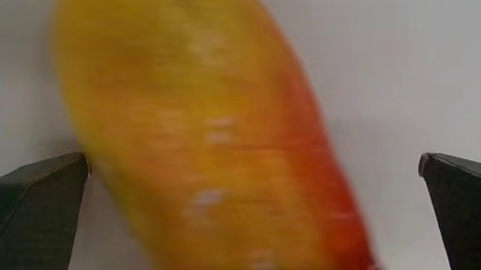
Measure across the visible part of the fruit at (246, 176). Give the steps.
Actual size ~ 4.3 cm
Edge pixels: (134, 233), (327, 137)
Apparent size = sqrt((327 - 134)**2 + (233 - 137)**2) = 216 px
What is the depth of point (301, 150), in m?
0.09
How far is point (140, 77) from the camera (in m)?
0.09
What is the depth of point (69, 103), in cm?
9.0
